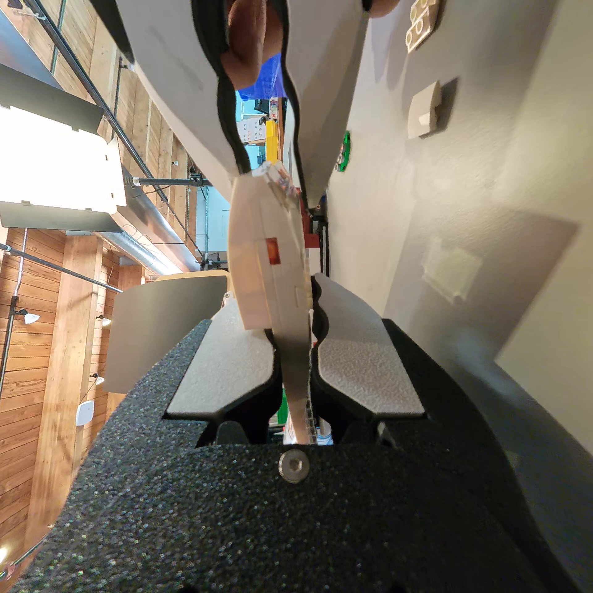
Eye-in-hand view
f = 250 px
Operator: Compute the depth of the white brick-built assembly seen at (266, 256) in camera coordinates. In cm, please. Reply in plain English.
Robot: I'd say 7.2 cm.
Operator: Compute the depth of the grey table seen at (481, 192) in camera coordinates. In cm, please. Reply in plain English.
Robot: 8.5 cm, roughly.
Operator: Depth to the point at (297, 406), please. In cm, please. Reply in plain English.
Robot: Depth: 10.7 cm.
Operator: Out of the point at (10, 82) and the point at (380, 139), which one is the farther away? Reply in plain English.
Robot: My answer is the point at (10, 82).
